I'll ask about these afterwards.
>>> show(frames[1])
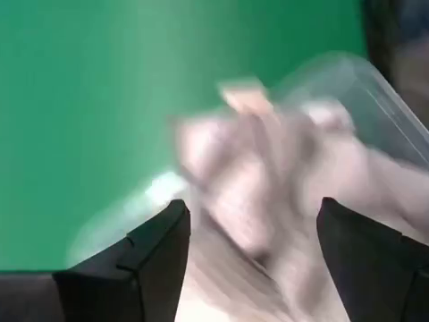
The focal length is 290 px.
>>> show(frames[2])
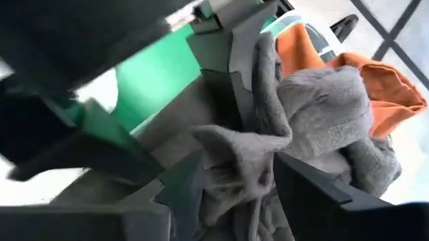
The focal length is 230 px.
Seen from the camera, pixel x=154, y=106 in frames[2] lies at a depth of 10.9 inches.
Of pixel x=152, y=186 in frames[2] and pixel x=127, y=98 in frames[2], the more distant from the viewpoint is pixel x=127, y=98 in frames[2].
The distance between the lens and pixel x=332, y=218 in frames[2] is 2.4 inches.
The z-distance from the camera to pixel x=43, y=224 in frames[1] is 14.9 inches.
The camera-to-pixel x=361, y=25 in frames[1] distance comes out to 14.1 inches.
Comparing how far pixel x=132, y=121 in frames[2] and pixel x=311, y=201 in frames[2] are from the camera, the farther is pixel x=132, y=121 in frames[2].
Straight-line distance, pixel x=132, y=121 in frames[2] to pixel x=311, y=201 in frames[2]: 9.3 inches.
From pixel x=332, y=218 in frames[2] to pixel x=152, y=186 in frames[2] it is 2.1 inches.
